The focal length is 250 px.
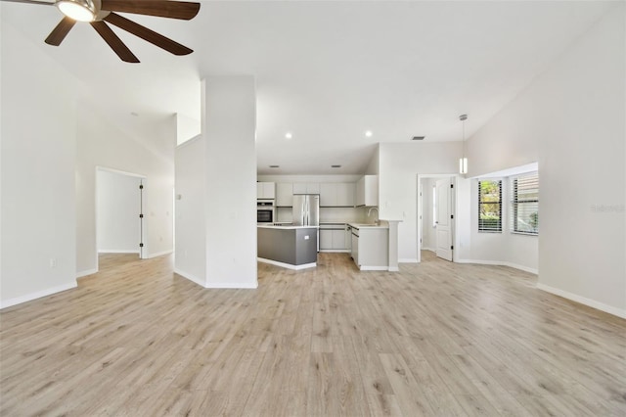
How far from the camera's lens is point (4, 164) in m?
3.20

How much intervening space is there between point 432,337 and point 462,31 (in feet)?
12.0

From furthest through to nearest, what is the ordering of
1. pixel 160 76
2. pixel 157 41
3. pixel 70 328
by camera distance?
pixel 160 76 > pixel 70 328 > pixel 157 41

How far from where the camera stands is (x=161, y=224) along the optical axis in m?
7.29

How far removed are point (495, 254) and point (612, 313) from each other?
10.2ft

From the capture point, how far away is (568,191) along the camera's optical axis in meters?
3.58

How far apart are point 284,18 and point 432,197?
23.1ft

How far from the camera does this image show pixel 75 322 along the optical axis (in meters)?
2.73

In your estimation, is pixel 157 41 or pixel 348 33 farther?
pixel 348 33

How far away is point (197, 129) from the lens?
5.77 metres

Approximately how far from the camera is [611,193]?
3049 millimetres

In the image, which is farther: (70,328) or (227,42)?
(227,42)

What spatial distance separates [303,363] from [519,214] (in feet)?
20.3

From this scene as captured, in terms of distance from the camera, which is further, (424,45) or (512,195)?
(512,195)

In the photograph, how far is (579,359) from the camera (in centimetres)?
205

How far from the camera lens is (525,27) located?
3141mm

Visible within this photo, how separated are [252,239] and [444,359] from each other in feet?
9.60

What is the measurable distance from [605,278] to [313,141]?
5.44m

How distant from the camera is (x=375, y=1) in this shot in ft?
9.00

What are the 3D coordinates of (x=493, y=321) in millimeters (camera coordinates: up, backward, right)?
(-1284, -2789, 2051)

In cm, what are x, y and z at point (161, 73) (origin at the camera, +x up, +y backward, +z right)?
(210, -383, -236)

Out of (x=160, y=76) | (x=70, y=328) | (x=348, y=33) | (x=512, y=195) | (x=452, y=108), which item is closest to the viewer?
(x=70, y=328)

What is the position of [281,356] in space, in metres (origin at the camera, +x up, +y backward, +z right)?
(-1.25, -2.07, -0.27)
